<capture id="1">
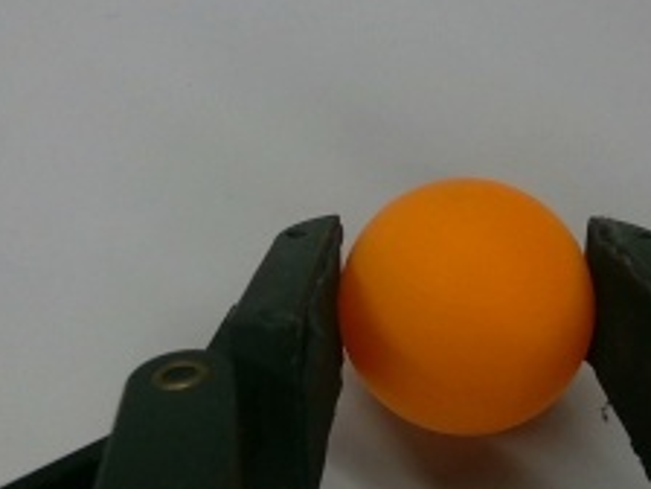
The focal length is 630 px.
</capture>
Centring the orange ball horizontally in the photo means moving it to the left.
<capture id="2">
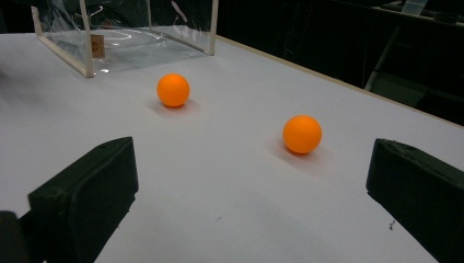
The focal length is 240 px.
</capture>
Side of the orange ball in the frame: right.
